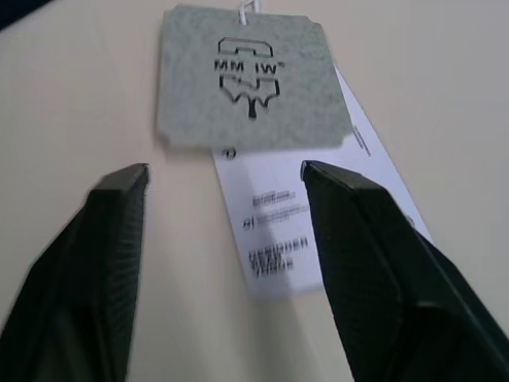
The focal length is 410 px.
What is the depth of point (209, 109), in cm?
15.6
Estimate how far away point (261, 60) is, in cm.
17.2
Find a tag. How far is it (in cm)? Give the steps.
Position in the image: (252, 86)
Endpoints: (159, 74), (339, 86)
Span in the image = sqrt((339 - 159)**2 + (86 - 74)**2) = 180 px
True span ~ 7.5 cm
Distance from the camera = focal length * true span / span in the image = 410 * 7.5 / 180 = 17.1 cm
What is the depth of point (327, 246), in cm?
8.7
